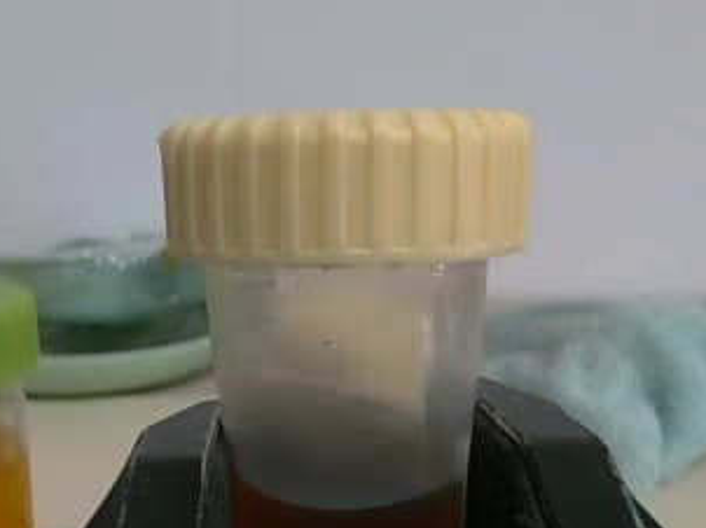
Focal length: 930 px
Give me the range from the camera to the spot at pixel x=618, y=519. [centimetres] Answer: Its depth is about 6.9 centimetres.
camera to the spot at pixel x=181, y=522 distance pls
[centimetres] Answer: 6.8 centimetres.
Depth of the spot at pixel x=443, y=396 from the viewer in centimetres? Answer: Around 8.1 centimetres.
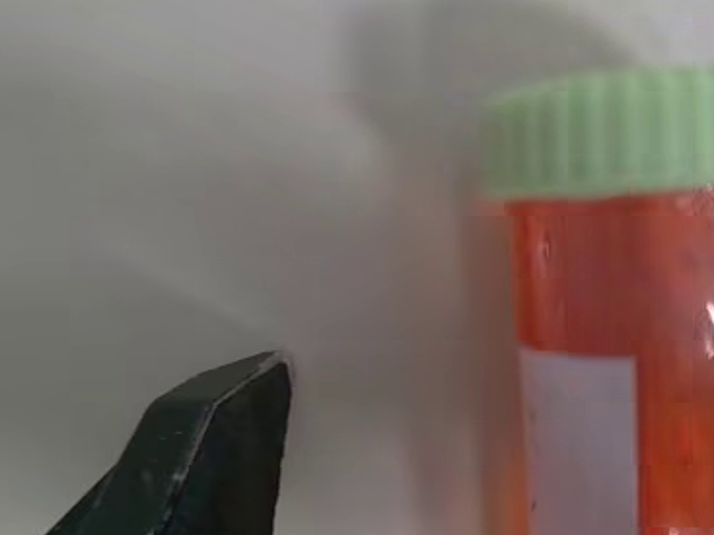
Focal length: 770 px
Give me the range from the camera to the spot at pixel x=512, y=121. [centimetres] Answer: Its depth is about 8.5 centimetres.
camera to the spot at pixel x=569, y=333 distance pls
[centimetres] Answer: 8.4 centimetres.
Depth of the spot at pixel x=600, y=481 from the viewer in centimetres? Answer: Around 8.4 centimetres.
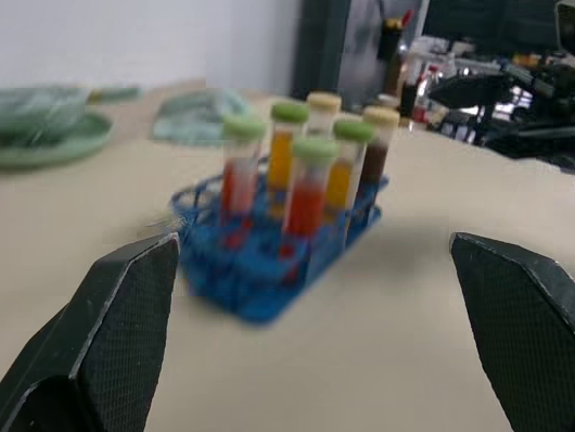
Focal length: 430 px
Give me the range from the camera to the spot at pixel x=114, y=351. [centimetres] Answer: Its depth is about 6.6 centimetres.
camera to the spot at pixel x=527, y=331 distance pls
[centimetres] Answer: 7.3 centimetres.
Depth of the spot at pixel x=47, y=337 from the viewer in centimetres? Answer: Around 6.1 centimetres.
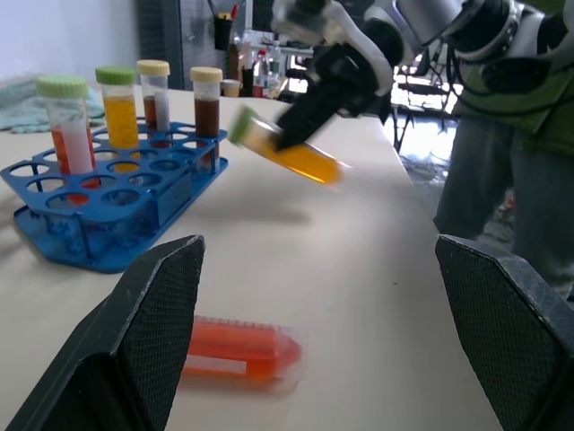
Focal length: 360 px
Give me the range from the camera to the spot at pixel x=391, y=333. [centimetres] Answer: Its depth is about 23.0 centimetres.
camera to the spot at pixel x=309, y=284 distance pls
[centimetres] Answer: 26.7 centimetres.
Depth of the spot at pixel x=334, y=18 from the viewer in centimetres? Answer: Around 28.7 centimetres.
